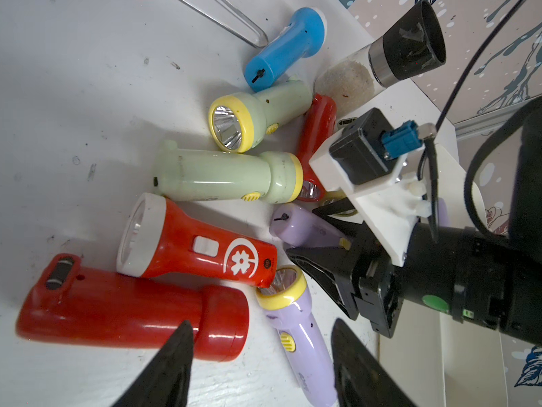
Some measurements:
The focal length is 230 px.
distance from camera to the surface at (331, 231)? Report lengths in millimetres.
230

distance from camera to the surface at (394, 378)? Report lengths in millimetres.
300

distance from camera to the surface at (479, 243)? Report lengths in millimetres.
153

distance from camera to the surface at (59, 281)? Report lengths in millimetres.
108

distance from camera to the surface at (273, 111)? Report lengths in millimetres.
206

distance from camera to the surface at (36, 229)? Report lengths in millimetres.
129

